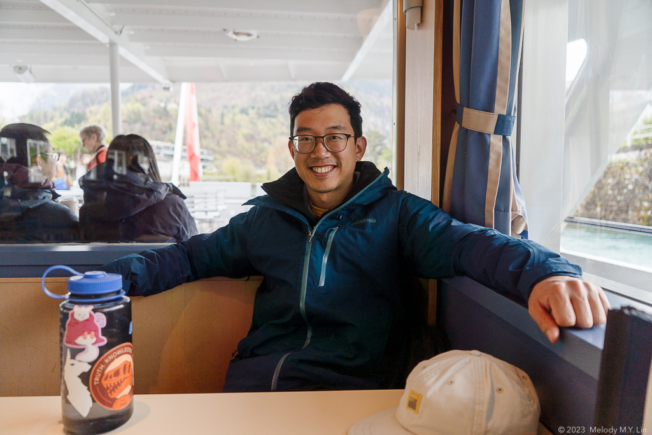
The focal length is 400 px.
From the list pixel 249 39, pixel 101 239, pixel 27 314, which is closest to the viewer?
pixel 27 314

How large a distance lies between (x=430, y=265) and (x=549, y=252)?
0.38 meters

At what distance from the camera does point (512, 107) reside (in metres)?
1.23

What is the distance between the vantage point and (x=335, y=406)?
0.70 metres

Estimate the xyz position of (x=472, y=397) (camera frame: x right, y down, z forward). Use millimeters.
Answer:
(220, 270, 603)

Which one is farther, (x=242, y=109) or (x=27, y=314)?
(x=242, y=109)

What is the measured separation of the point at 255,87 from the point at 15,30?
1628 millimetres

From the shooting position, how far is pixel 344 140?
1.37 metres

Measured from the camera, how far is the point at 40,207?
70.9 inches

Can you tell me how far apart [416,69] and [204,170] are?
5.88 ft

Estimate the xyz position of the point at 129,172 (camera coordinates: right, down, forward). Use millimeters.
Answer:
(-1032, -238, 2109)

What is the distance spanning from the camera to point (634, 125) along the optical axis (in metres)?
1.14

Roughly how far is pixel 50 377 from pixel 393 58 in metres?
1.99

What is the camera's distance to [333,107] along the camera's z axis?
1.38 meters

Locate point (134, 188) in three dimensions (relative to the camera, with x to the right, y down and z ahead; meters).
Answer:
(-0.99, -0.15, 2.08)

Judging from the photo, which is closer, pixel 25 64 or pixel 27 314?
pixel 27 314

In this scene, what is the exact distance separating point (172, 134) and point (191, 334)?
77.3 inches

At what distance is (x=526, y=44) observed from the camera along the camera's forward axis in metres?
1.48

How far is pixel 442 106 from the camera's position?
154 centimetres

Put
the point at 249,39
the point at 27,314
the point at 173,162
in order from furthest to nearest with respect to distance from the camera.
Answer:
1. the point at 249,39
2. the point at 173,162
3. the point at 27,314

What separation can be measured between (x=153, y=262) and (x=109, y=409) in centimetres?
68

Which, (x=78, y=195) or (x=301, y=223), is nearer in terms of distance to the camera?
(x=301, y=223)

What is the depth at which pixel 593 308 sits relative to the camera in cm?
67
